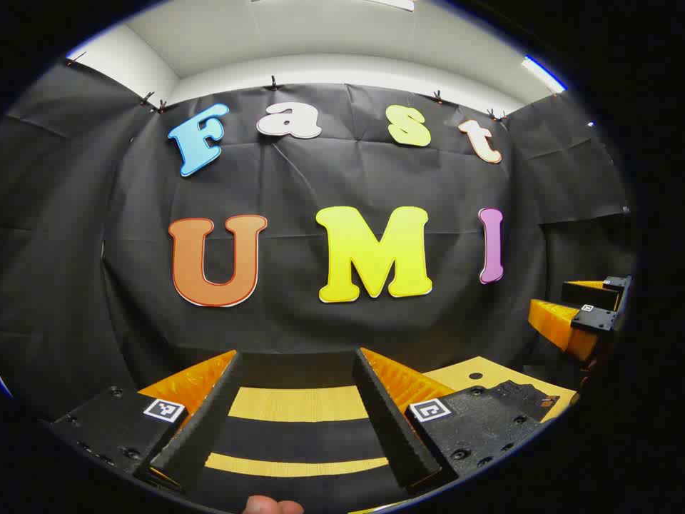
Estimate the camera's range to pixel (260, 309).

About 575 mm

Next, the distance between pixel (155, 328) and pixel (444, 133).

About 1353 mm

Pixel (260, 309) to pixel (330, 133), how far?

About 673 mm

